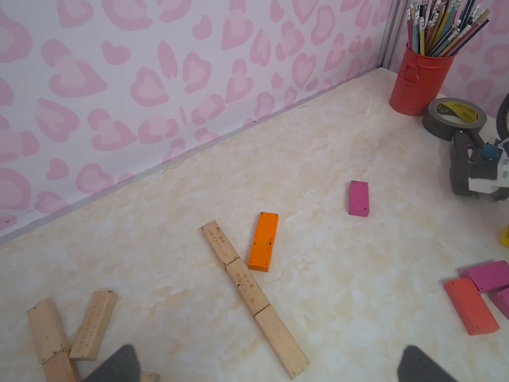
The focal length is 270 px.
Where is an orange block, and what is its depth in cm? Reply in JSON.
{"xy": [259, 262], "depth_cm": 37.2}
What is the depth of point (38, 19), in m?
0.338
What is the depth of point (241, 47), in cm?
51.2
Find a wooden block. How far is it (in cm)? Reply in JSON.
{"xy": [94, 327], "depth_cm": 32.5}
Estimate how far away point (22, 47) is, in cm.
34.4
